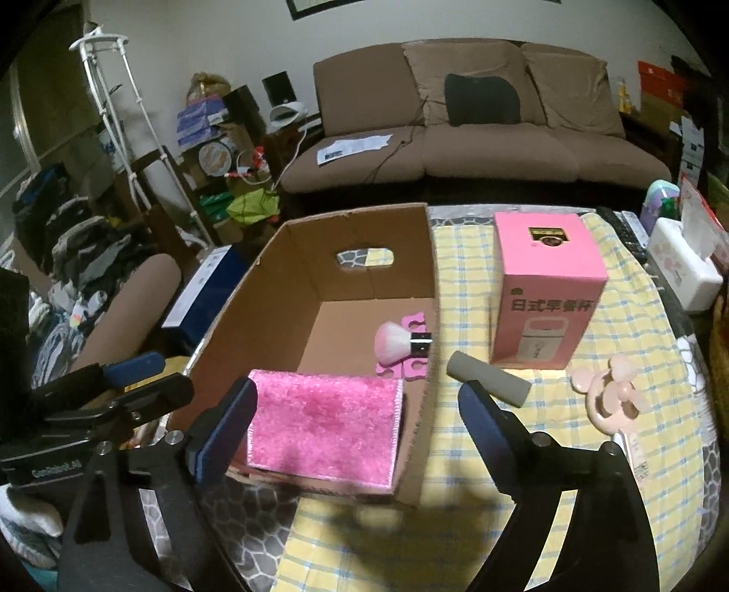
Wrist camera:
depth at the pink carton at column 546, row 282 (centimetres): 18.8
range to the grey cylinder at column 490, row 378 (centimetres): 26.7
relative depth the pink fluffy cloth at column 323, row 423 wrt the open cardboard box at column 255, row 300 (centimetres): -3.9
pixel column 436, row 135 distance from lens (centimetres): 100.4
